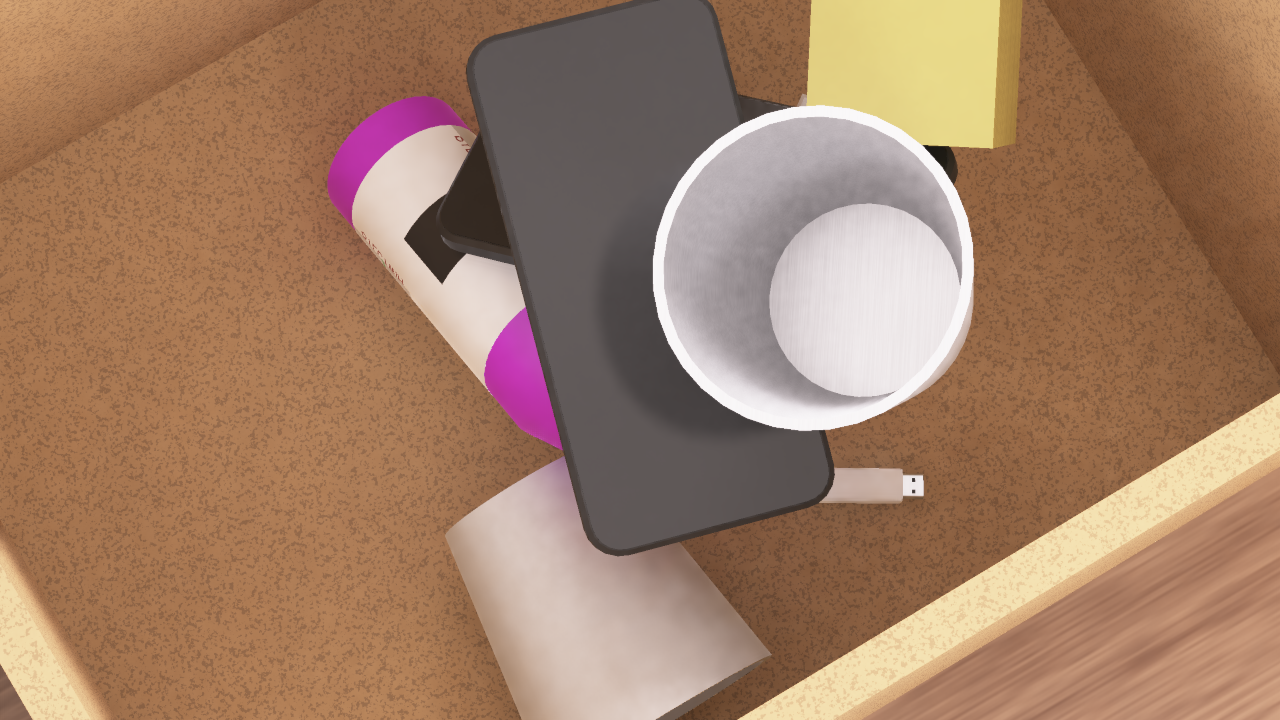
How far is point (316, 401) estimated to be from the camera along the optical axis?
1.32 meters

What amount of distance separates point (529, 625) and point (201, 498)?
13.0 centimetres

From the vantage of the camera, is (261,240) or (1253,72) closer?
(1253,72)

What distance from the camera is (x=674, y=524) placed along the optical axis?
1.21m

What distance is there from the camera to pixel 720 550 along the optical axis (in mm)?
1321

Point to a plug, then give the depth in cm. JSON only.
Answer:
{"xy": [874, 486], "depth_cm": 131.9}

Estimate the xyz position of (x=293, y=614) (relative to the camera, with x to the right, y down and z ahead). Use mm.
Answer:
(-109, 80, 1312)

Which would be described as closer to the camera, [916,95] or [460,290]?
[916,95]

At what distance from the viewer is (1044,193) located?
134.5cm

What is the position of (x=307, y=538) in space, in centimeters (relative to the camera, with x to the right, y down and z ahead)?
(-10.5, 5.6, 131.6)

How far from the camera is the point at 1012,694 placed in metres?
1.32

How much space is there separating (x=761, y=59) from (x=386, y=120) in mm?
132

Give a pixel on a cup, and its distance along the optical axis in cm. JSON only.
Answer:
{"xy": [594, 612], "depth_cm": 124.2}

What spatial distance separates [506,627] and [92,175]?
0.21m

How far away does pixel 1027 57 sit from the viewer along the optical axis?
1.35 metres

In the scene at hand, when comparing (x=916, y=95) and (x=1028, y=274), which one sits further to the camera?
(x=1028, y=274)

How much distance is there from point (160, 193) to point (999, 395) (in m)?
0.28

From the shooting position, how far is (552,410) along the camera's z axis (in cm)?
123.9

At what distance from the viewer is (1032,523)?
52.25 inches
